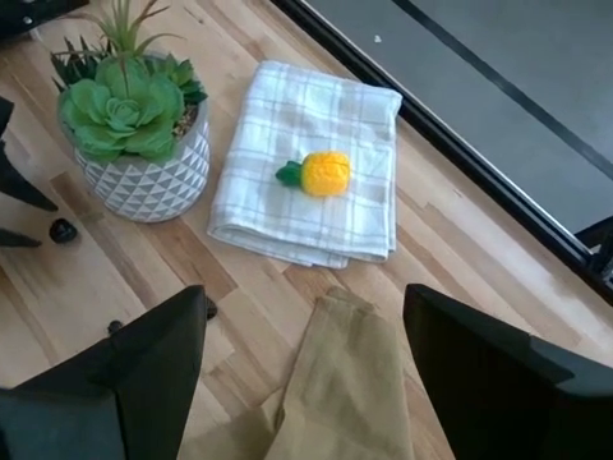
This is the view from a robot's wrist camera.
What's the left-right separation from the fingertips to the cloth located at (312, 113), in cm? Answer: Around 3.9 cm to the right.
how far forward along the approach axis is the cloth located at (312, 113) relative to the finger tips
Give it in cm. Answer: 44.0 cm in the pointing direction.
